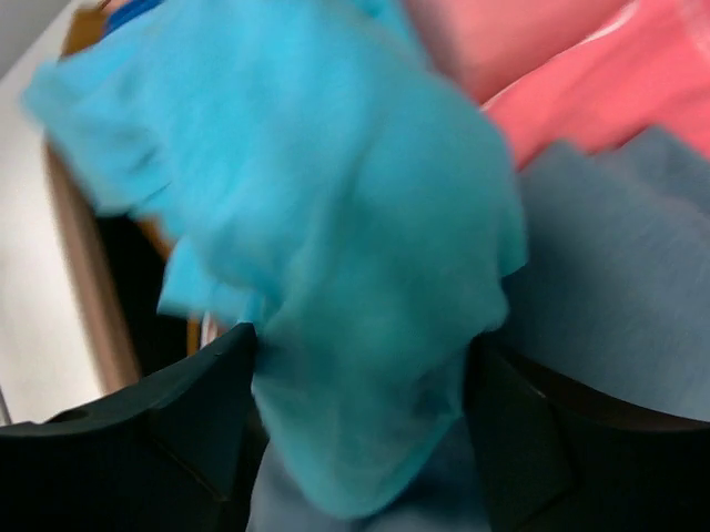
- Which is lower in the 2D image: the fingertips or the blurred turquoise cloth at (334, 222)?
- the fingertips
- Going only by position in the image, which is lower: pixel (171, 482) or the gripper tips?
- pixel (171, 482)
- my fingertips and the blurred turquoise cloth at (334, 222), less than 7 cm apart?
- yes
